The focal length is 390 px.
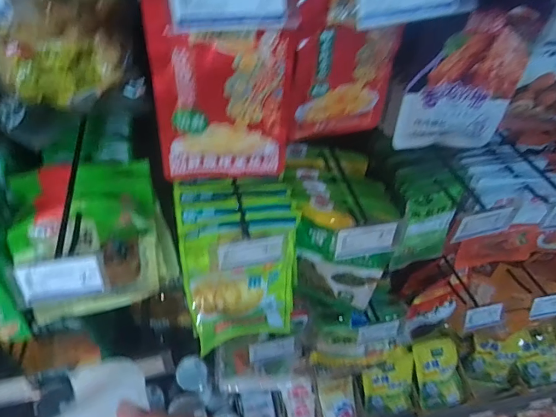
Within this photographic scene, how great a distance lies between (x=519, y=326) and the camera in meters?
0.78

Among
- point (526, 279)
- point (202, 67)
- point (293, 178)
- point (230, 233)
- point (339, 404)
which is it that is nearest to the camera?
point (202, 67)

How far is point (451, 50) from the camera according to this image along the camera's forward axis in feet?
1.30

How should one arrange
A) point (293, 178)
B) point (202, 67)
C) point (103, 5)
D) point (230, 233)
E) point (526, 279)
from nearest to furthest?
point (202, 67) < point (103, 5) < point (230, 233) < point (293, 178) < point (526, 279)

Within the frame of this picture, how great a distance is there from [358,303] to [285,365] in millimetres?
286

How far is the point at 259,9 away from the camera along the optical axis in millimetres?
234

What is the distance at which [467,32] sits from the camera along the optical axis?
0.39 meters

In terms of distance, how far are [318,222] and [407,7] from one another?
0.958ft

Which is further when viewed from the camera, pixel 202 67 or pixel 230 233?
pixel 230 233

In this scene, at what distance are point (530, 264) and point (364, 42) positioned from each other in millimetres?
720

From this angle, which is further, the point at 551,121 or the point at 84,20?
the point at 551,121

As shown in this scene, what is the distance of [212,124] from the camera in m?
0.34

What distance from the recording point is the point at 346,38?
13.85 inches

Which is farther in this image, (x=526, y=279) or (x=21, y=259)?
(x=526, y=279)

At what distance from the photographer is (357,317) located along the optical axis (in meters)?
0.67

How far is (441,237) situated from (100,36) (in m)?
0.50

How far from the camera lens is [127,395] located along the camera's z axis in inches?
12.65

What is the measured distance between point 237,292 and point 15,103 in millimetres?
303

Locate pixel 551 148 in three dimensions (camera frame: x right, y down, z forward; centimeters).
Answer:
(44.5, -9.8, 62.3)

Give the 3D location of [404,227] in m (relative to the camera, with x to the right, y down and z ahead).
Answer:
(0.175, 0.026, 0.542)

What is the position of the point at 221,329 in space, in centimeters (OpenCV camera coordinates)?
(-7.3, 15.7, 51.7)

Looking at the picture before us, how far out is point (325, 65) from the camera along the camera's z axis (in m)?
0.36

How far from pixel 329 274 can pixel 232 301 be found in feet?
0.46
